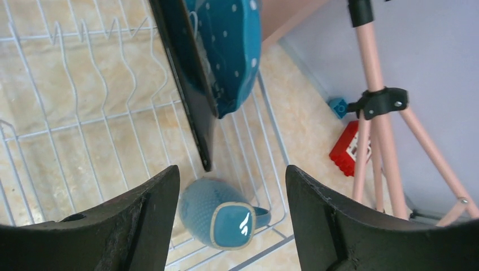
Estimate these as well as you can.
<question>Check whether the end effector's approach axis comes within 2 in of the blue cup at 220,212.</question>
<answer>No</answer>
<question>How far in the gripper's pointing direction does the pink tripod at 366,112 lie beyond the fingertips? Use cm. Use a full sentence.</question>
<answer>Along where the gripper points, the separation between its tips and the pink tripod at 366,112 is 14.0 cm.</answer>
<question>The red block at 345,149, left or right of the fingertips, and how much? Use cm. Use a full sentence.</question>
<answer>Compared with the fingertips, the red block at 345,149 sits off to the side by 20.6 cm to the right.</answer>
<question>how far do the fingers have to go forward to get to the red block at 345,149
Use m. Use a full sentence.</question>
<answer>Along the tool axis, the red block at 345,149 sits beyond the tool tip by 0.199 m.</answer>
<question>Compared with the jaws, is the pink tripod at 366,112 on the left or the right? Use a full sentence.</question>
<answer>In this image, the pink tripod at 366,112 sits on the gripper's right.</answer>
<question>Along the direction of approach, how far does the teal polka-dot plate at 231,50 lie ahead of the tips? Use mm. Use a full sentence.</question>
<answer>Depth-wise, along the approach, the teal polka-dot plate at 231,50 lies in front of the fingers by 149 mm.</answer>
